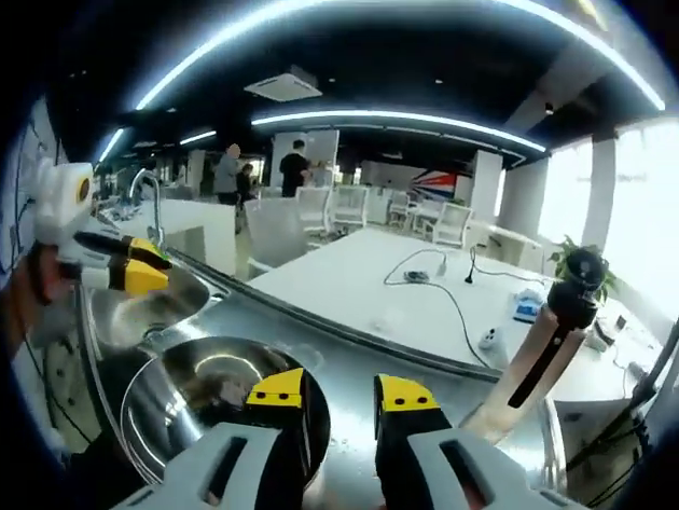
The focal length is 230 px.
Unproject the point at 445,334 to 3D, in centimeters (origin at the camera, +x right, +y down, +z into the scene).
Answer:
(25.7, 19.3, 48.9)

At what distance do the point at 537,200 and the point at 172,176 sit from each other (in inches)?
336.05

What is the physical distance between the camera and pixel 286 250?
1.466m

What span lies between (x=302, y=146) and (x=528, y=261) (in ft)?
13.761

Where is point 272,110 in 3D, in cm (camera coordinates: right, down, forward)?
(-139.7, -296.2, 385.4)

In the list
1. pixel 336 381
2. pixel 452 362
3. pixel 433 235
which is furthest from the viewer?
pixel 433 235

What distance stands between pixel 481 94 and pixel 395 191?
3.130 m

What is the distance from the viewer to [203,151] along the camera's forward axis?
15.021 ft

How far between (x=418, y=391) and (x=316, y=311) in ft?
1.583

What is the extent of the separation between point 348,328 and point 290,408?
0.352 meters

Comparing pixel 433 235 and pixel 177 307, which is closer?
pixel 177 307

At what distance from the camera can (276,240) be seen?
55.23 inches

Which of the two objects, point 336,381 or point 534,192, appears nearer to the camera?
point 336,381

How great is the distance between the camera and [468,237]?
2927 mm

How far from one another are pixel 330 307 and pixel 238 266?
7.377 ft

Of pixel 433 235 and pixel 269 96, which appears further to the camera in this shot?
pixel 269 96

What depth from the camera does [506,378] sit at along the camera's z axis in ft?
0.685

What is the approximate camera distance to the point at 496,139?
11.732 ft

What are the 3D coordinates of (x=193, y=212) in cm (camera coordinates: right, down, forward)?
(-126.2, -37.2, 166.0)

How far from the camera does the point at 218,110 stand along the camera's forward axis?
3.504 meters

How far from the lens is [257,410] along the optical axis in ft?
0.213

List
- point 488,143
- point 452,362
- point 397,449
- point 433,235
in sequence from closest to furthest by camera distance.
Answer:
point 397,449 → point 452,362 → point 433,235 → point 488,143

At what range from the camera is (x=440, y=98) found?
280.2 centimetres
